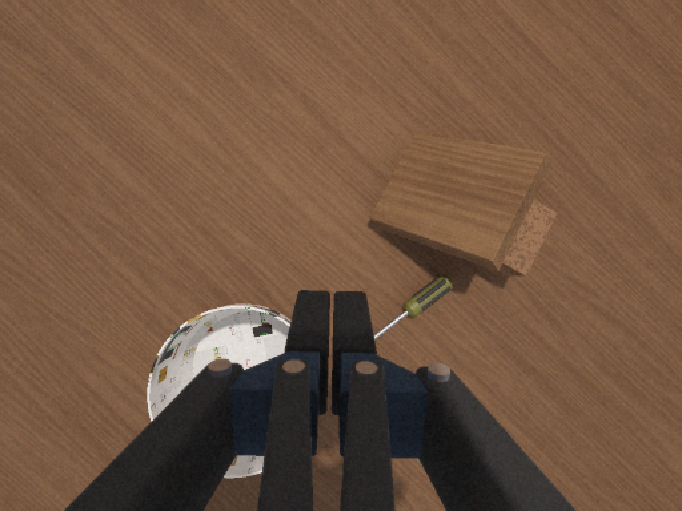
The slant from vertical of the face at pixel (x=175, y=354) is 6 degrees.
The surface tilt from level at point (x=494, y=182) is 41 degrees.
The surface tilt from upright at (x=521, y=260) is 90 degrees.
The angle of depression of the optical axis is 84 degrees.
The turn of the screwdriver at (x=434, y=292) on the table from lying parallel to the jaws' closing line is 38 degrees.
